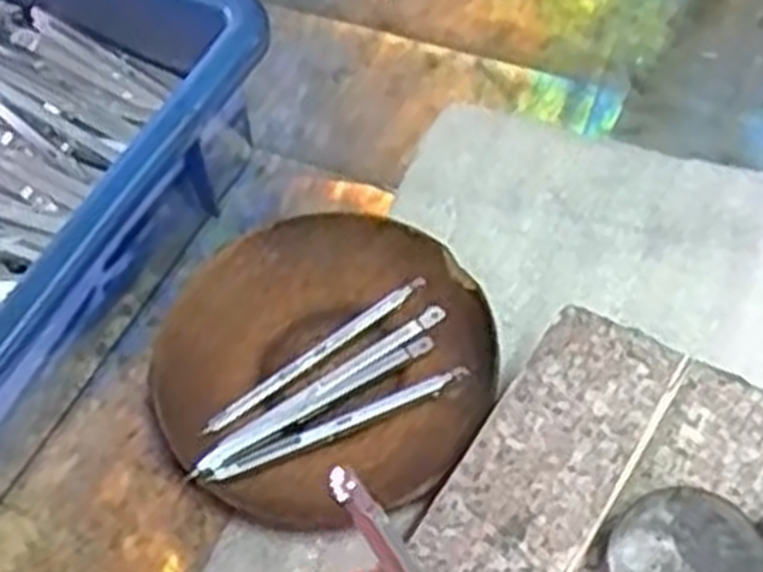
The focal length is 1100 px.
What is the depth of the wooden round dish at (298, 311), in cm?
38.4
